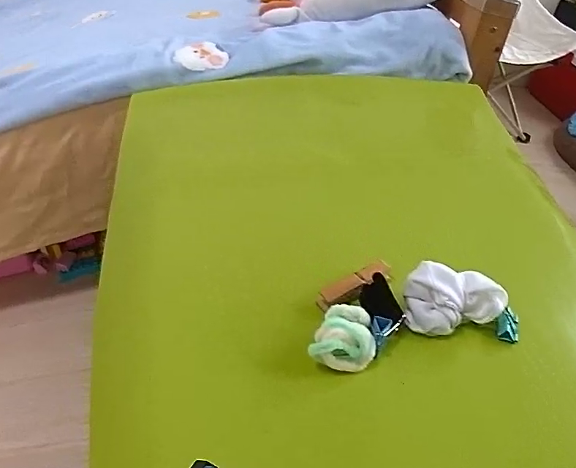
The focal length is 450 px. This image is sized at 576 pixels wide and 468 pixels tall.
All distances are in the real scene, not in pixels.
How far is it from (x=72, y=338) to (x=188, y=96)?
0.482 meters

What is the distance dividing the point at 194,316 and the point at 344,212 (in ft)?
0.530

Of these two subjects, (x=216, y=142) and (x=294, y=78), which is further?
(x=294, y=78)

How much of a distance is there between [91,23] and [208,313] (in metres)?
0.878

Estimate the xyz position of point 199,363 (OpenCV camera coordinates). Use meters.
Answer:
(-0.060, 0.080, 0.280)

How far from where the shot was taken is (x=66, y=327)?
2.558 feet

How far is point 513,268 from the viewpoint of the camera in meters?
0.352

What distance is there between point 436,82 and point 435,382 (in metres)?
0.511

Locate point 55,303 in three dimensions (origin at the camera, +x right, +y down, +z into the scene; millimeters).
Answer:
(-479, 107, 822)

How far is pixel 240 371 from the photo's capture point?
27.6 centimetres

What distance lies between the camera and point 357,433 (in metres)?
0.242

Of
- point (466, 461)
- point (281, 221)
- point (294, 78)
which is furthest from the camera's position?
point (294, 78)

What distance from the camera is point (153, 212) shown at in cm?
39.6

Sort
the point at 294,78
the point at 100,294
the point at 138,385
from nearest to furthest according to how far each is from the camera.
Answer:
the point at 138,385, the point at 100,294, the point at 294,78

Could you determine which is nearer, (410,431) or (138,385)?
(410,431)

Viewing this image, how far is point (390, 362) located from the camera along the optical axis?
0.915 ft

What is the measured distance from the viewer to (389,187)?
425 mm

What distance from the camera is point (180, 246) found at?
1.186 feet

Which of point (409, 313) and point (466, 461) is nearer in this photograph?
point (466, 461)

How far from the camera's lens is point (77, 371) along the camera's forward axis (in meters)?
0.710

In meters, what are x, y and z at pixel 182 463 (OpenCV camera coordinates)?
(-0.067, 0.124, 0.230)

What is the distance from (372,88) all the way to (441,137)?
5.47 inches

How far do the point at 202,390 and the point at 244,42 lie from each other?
0.535 meters
